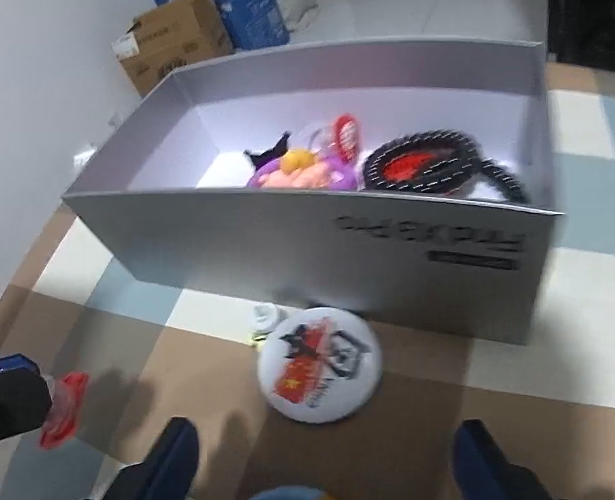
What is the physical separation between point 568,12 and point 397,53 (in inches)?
16.32

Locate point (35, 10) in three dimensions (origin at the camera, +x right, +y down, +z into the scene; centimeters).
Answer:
(-67.8, -63.1, 77.6)

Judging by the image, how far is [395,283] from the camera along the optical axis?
0.12 m

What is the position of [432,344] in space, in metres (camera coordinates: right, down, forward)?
(0.042, 0.031, 0.134)

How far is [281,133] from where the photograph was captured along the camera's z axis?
8.55 inches

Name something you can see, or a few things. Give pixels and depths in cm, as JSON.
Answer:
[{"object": "round badge", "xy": [319, 363], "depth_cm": 13.6}, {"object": "grey box", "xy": [317, 241], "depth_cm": 12.1}]

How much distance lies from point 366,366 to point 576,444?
7.3 centimetres

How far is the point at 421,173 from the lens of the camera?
170mm

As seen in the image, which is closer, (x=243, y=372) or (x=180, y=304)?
(x=243, y=372)

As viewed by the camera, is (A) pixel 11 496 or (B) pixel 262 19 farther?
(B) pixel 262 19

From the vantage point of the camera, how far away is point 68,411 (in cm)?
10.7

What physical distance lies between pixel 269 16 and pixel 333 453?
1.38 m

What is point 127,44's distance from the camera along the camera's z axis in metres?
0.95

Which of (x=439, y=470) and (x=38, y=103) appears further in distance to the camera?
(x=38, y=103)

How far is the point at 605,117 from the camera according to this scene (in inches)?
7.10

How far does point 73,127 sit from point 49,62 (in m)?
0.20

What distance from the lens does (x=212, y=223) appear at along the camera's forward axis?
0.434ft

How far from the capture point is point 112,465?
0.14 m
